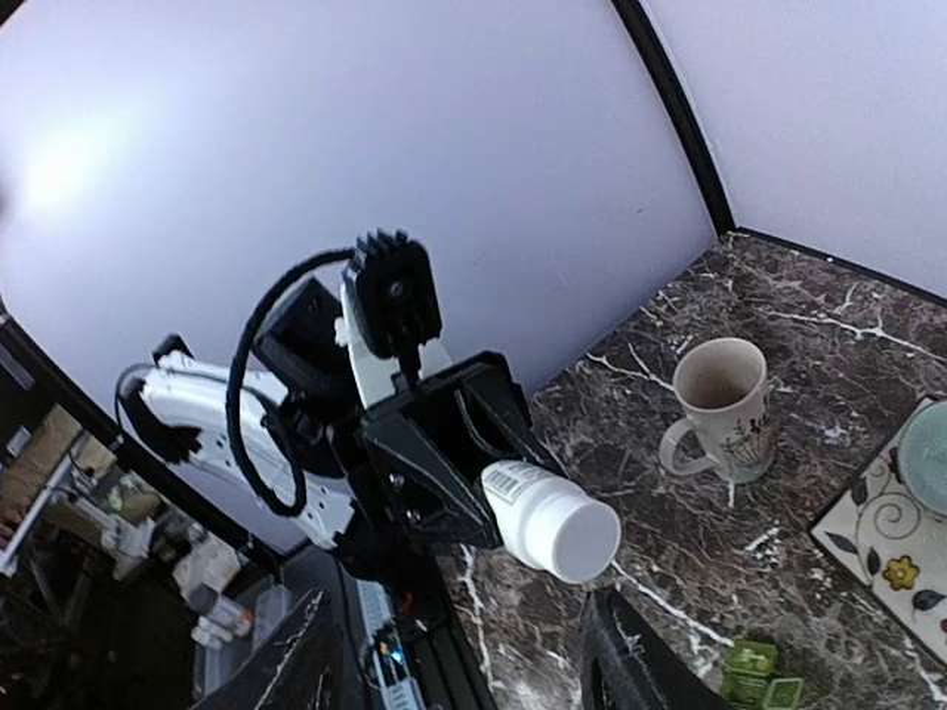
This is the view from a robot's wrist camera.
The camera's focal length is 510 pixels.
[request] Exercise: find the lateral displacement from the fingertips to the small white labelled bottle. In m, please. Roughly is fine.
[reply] right by 0.03 m
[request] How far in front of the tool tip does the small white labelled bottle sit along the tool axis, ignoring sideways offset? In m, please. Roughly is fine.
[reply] approx. 0.05 m
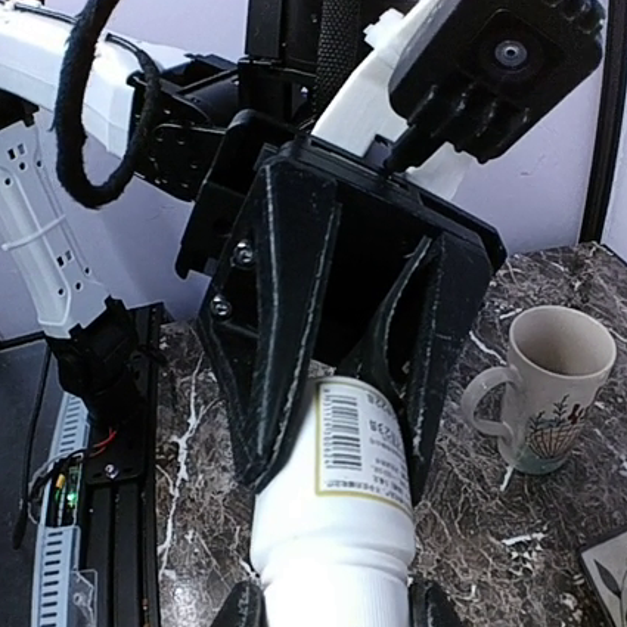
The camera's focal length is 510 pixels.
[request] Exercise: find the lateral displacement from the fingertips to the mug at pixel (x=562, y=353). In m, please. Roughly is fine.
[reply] right by 0.20 m
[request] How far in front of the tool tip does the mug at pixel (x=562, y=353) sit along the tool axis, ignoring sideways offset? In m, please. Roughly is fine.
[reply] approx. 0.31 m
